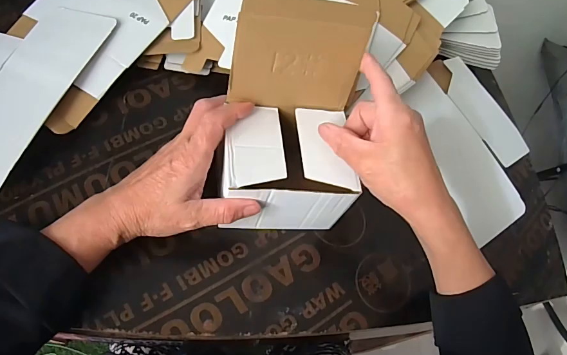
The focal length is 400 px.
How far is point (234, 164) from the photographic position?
320 mm

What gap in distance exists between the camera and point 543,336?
48.91 inches

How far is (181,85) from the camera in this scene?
44.2cm

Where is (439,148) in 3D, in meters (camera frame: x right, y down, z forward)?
(0.198, -0.038, 0.474)

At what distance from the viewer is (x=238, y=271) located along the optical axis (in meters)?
0.357

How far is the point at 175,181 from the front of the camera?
30.1 centimetres

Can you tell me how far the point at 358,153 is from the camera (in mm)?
311

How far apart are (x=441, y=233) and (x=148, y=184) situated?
235mm

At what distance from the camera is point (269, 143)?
1.117ft

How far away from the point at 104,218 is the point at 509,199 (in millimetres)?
455

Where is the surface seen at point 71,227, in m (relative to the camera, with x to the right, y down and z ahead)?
(-0.167, 0.039, 0.280)

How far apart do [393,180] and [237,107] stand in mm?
141

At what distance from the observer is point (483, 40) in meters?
0.560

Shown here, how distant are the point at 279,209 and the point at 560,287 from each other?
41.8 cm

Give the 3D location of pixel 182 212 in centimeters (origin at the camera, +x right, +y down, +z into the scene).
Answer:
(-8.0, 2.8, 30.6)

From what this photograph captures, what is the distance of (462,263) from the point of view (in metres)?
0.292

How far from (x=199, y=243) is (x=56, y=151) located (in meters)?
0.179
